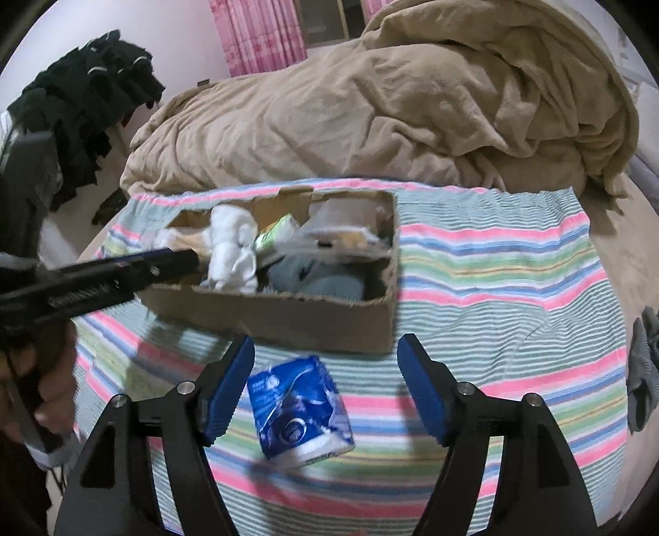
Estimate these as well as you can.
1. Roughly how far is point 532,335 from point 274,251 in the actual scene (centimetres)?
roughly 23.8 cm
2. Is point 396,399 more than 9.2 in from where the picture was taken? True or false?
false
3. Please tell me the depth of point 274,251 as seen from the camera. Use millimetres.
roughly 219 mm
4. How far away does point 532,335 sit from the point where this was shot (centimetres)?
roughly 15.6 cm
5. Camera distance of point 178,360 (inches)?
roughly 7.8 in
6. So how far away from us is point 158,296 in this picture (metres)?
roughly 0.187 m
